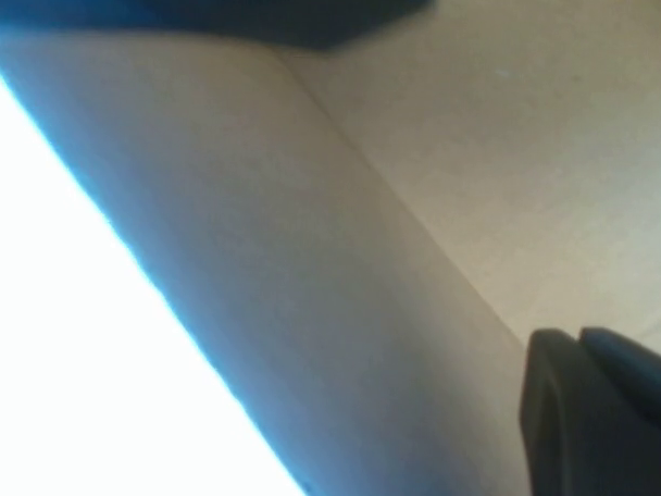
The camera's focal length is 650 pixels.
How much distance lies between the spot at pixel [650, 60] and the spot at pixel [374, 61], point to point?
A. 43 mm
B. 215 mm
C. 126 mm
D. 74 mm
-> D.
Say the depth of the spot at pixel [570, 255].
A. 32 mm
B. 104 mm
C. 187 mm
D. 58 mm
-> C.
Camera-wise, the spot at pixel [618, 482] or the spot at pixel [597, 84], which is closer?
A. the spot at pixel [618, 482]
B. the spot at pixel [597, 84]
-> A.
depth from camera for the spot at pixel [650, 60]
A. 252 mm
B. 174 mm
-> B.
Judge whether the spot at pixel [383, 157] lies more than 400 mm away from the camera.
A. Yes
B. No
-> B.
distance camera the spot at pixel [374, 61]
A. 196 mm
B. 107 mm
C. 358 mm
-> A.
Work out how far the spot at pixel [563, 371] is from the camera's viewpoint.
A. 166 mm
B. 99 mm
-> B.
